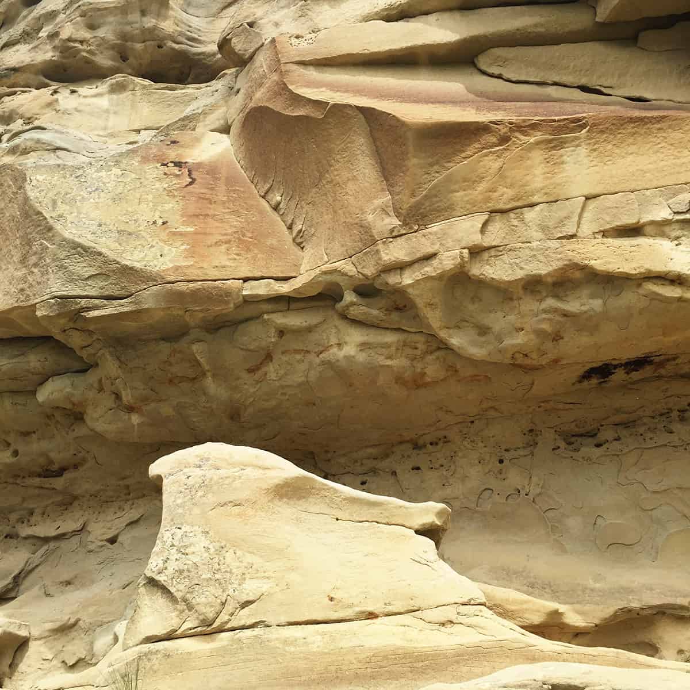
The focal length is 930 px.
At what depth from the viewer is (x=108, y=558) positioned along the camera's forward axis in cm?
453

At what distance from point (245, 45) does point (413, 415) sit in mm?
2087

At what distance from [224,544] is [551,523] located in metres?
1.70

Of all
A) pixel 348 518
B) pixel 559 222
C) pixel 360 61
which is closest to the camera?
pixel 348 518

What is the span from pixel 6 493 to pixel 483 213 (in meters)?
2.91

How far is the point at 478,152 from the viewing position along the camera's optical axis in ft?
12.2

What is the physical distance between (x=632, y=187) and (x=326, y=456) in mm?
1883

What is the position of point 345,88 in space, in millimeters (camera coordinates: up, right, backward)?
(1147, 4, -4148)

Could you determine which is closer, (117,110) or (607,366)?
(607,366)

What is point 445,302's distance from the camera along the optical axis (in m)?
3.78

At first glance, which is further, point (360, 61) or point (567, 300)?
point (360, 61)

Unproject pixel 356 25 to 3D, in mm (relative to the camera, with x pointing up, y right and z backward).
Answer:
(1529, 54, -4434)

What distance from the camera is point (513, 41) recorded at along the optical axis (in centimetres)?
425

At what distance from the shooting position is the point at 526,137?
371cm

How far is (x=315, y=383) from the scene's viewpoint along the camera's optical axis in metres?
4.13

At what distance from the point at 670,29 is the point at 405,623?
2912 millimetres

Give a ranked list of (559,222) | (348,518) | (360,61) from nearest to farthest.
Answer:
(348,518) → (559,222) → (360,61)

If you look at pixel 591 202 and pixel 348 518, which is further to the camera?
pixel 591 202

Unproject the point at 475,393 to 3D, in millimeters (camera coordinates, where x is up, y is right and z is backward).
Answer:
(-211, 575, -4074)

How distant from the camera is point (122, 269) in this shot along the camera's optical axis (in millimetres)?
3979

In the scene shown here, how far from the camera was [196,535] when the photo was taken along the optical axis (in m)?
2.85

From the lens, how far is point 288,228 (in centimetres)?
423

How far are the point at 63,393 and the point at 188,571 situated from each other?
6.22 feet
